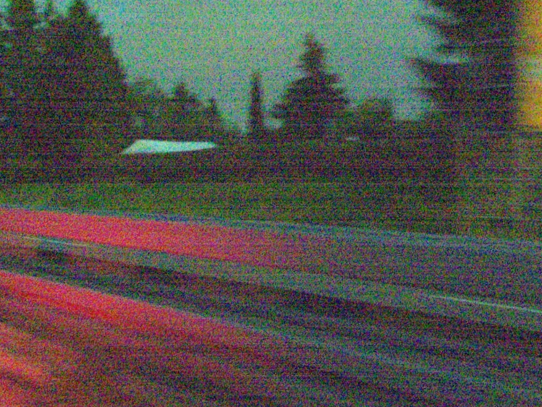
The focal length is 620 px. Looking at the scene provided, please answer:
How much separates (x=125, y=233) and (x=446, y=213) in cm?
923

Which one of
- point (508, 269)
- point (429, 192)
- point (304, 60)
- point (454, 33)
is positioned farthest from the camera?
point (304, 60)

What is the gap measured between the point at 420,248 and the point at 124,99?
30998 millimetres

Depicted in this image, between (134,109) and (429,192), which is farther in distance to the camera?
(134,109)

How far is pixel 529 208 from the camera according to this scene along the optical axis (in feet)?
51.1

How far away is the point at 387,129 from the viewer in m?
30.6

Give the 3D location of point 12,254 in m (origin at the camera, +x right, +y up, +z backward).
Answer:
(-5.18, -0.99, -12.53)

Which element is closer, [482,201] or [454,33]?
[482,201]

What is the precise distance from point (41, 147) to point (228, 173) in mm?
15968

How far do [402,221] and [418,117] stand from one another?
25436mm

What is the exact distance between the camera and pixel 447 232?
1566 cm

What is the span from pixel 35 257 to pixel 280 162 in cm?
1759

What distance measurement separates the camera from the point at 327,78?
43.6m

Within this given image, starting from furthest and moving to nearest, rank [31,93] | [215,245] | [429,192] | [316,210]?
[31,93] → [316,210] → [429,192] → [215,245]

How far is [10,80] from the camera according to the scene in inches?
1824

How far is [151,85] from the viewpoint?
51.1 m

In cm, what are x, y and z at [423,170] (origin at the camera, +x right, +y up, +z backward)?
(601, 127, -2420)

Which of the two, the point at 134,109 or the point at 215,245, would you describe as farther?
the point at 134,109

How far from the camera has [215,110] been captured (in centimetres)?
6106

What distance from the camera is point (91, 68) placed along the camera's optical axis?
3862 cm

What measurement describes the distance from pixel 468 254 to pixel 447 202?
4455mm

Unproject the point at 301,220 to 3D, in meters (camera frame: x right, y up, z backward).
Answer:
(0.93, -0.49, -18.70)

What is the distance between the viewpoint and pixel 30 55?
45.2 meters
